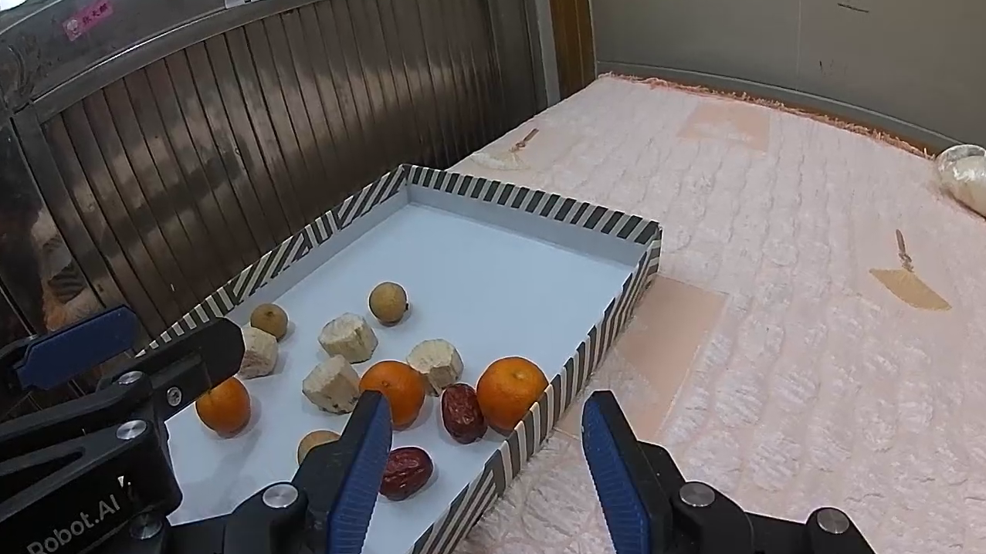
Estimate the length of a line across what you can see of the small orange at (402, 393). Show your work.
Real span: about 3.2 cm
Endpoints: (375, 364), (419, 412)
Span in pixels = sqrt((419 - 375)^2 + (412 - 364)^2) = 65 px
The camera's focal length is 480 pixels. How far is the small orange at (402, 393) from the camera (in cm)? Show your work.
Depth = focal length * real span / span in pixels = 480 * 3.2 / 65 = 23.6 cm
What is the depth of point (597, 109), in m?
0.543
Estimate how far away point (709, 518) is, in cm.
6.7
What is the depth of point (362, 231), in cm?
37.6
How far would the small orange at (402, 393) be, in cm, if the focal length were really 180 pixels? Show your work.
Depth = focal length * real span / span in pixels = 180 * 3.2 / 65 = 8.9 cm
